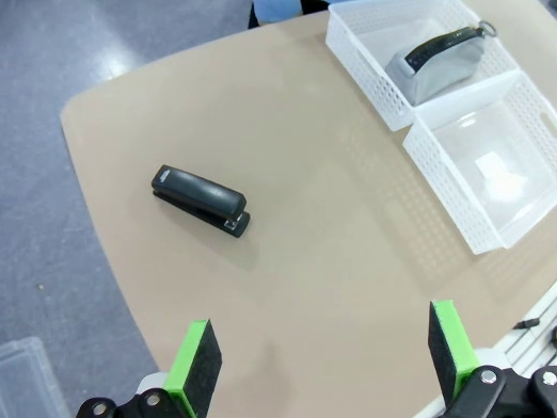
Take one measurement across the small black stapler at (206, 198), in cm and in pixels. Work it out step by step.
Actual span ~ 12.3 cm
Opposite edges: (156, 173), (248, 220)
Span in pixels = sqrt((248 - 156)**2 + (220 - 173)**2) = 103 px
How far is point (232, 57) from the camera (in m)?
0.550
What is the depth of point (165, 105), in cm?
50.2
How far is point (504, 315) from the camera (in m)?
0.478
